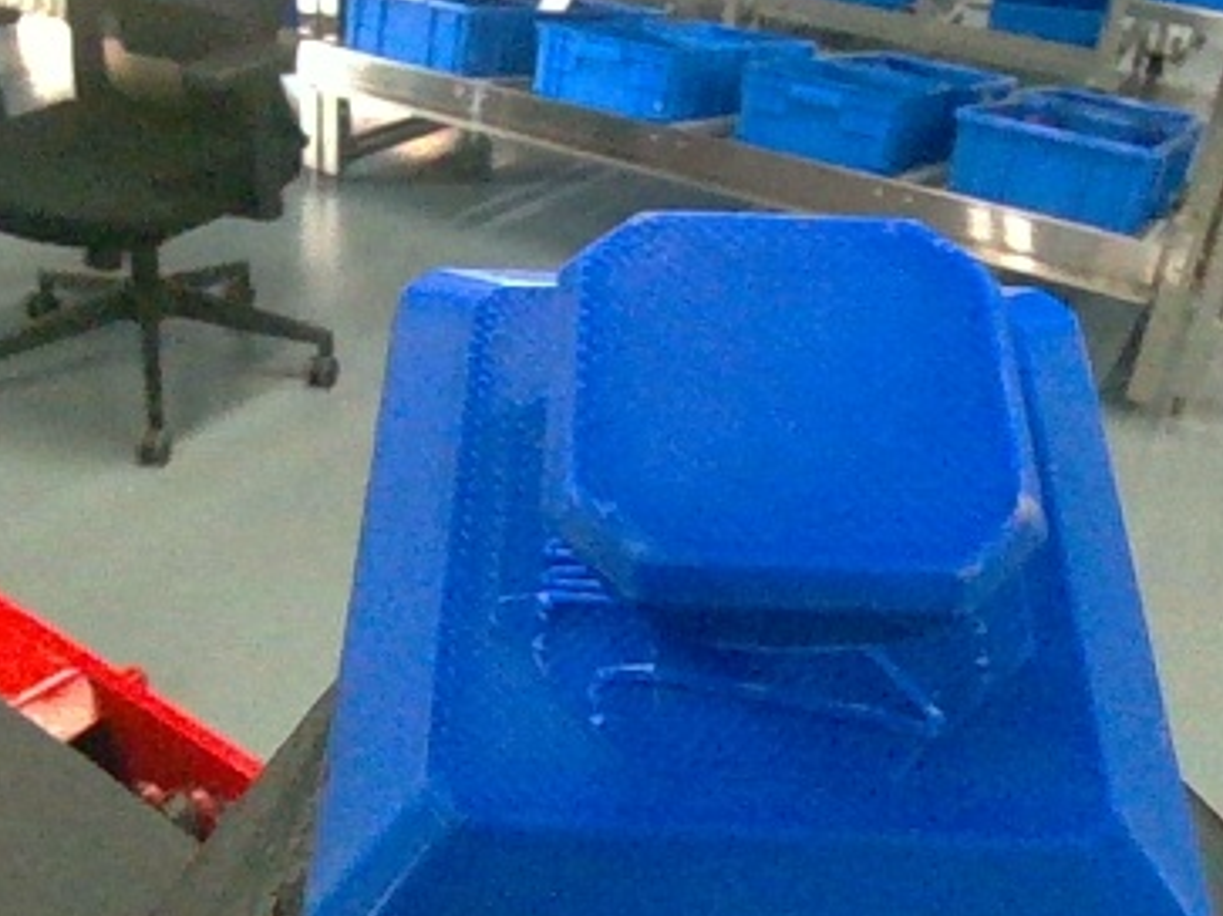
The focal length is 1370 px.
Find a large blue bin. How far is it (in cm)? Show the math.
Location: (749, 678)
Edge pixels: (343, 672), (1161, 699)
Apparent size = sqrt((1161 - 343)^2 + (699 - 672)^2) = 818 px
True size: about 4.2 cm
Distance = focal length * true size / apparent size = 1370 * 4.2 / 818 = 7.0 cm
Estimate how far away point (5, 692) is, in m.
0.507
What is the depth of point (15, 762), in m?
0.470
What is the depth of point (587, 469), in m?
0.065
